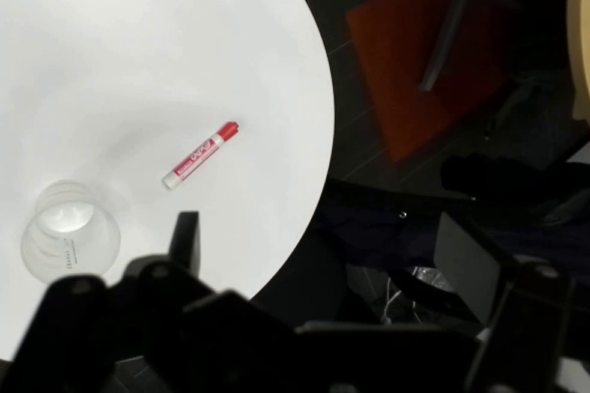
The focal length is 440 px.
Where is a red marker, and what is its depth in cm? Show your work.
Location: (184, 169)
Opposite edges: (165, 186), (237, 123)
Apparent size = sqrt((237 - 165)**2 + (186 - 123)**2) = 96 px
True size ~ 11.9 cm
Distance from the camera = focal length * true size / apparent size = 440 * 11.9 / 96 = 54.5 cm
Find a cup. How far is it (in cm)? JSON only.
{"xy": [71, 237], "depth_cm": 51.6}
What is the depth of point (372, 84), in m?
1.541
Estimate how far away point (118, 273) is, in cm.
57.8
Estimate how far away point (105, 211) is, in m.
0.442
